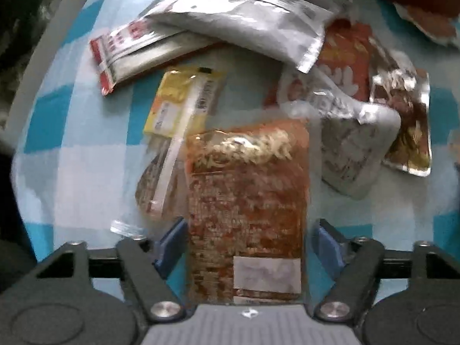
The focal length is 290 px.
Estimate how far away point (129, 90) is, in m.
0.20
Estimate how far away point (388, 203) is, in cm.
19.2
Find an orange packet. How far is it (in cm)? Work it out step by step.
Pixel: (247, 197)
Opposite edges: (188, 212), (306, 210)
Span in pixels = √((306 - 188)² + (212 - 210)²) = 118 px
Real span ≈ 5.8 cm
Depth = focal length · real span / span in pixels = 290 · 5.8 / 118 = 14.3 cm
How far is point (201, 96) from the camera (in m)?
0.19
